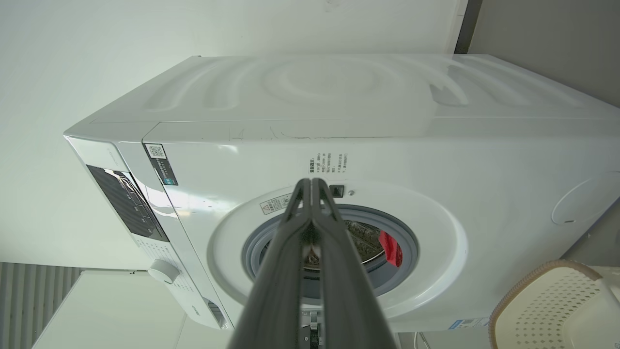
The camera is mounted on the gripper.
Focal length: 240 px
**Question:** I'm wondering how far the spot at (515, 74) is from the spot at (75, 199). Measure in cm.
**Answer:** 180.3

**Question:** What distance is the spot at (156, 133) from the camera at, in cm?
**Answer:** 29.7

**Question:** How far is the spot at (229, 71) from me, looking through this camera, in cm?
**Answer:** 54.1

